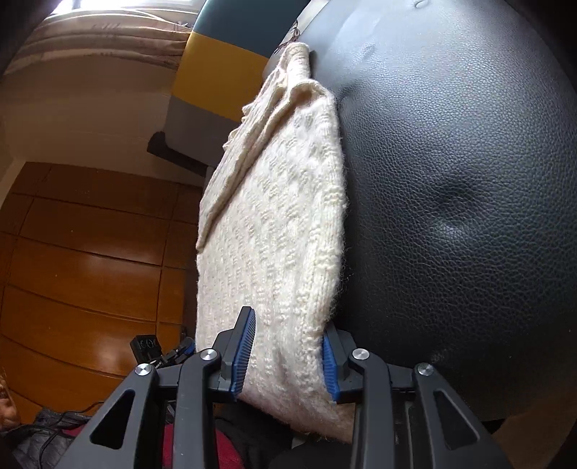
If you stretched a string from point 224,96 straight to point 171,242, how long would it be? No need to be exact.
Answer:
Roughly 42 inches.
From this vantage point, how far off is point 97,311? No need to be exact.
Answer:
Maybe 40 inches.
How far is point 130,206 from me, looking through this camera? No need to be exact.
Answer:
Point 130,206 sits about 56 inches away.
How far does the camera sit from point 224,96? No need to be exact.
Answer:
It's 34 inches away.
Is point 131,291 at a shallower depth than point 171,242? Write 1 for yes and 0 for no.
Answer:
1
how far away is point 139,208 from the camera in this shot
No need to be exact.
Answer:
I'd estimate 57 inches.
